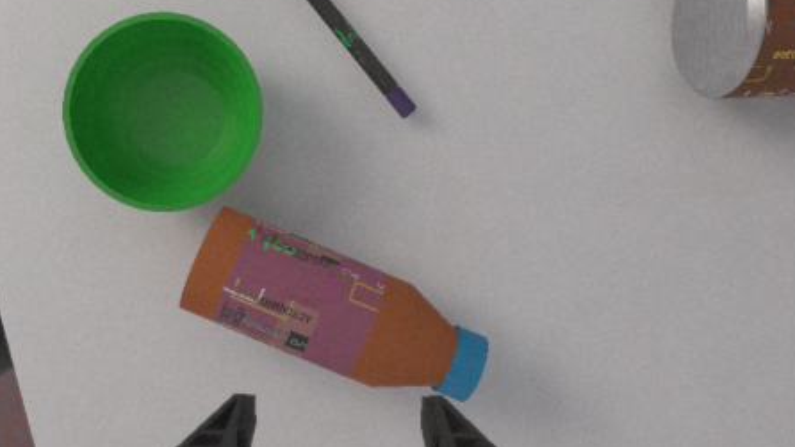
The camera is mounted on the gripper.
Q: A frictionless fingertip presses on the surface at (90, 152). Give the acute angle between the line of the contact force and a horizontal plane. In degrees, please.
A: 18°
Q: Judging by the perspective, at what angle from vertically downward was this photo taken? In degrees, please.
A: 7°
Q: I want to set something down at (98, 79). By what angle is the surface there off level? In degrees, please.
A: 65°
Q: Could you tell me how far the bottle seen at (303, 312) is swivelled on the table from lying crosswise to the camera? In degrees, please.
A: 23°
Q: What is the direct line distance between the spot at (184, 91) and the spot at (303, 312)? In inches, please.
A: 4.6 inches
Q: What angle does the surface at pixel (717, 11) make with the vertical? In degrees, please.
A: 0°
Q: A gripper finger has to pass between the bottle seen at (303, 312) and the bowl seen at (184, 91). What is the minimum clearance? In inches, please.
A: 0.2 inches
